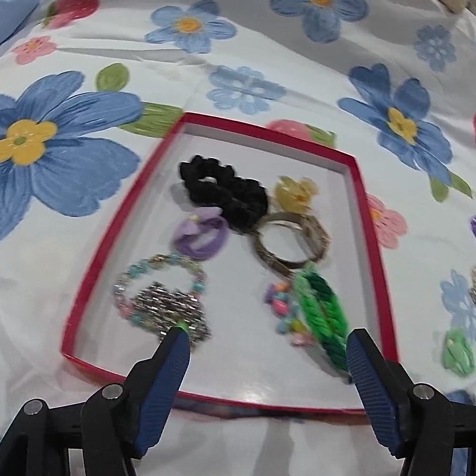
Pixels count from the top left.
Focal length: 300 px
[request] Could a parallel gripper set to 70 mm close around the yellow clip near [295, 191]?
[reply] Yes
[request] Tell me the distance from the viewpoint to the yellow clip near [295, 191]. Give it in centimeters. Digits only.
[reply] 26.7
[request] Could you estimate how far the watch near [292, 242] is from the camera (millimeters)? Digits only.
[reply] 259
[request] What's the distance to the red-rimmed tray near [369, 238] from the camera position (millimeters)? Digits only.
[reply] 261
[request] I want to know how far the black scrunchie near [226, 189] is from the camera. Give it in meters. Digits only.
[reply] 0.266
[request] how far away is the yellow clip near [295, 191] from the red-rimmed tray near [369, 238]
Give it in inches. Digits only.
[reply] 3.2
